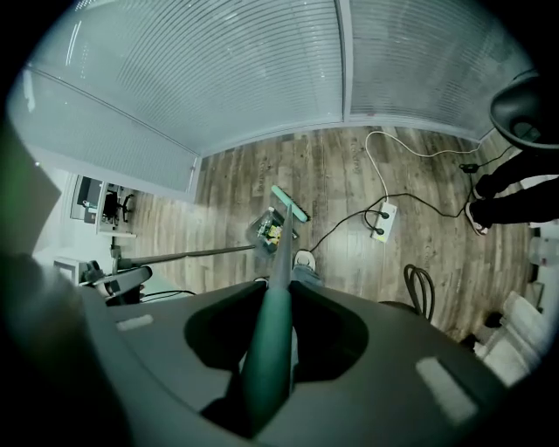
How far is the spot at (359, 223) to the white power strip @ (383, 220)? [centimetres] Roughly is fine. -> Approximately 12 cm.
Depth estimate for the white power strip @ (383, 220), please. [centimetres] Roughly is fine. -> About 56 cm.
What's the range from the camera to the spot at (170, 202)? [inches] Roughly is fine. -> It's about 49 in away.
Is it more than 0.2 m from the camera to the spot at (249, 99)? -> Yes
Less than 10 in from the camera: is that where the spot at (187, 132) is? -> No
